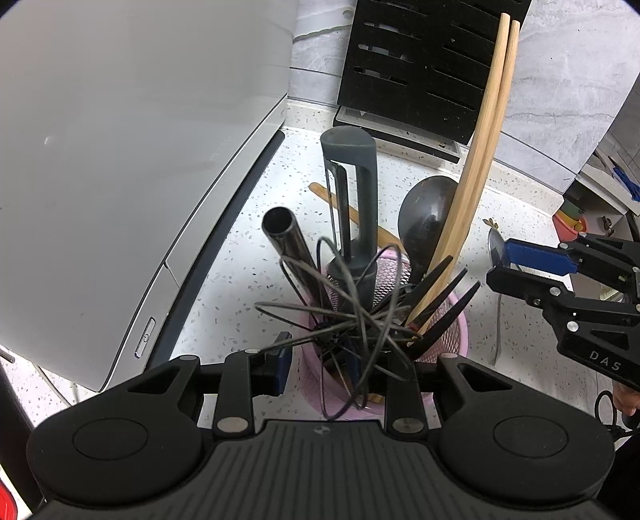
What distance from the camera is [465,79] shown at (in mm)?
245

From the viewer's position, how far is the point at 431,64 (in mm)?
243

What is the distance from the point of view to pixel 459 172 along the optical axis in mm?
386

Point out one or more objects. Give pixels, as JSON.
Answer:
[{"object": "pink mesh holder", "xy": [448, 336]}]

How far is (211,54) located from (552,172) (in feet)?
1.538

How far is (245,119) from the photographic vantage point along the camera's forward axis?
0.801 ft

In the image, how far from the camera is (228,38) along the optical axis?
0.153 metres

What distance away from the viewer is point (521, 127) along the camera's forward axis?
309mm

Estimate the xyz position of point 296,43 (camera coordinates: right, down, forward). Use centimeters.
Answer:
(-3.2, -28.0, 29.8)

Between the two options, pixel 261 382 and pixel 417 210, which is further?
pixel 417 210

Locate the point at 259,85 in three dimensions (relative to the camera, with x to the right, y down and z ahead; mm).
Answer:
(-60, -174, 245)

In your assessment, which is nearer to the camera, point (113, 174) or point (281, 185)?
point (113, 174)

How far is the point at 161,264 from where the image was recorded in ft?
0.590

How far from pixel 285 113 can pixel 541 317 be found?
1.360 ft

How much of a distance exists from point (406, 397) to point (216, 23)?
215 mm

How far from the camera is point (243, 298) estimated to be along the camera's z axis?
24.8cm

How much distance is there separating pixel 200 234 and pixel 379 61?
249mm

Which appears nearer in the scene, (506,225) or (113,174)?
(113,174)
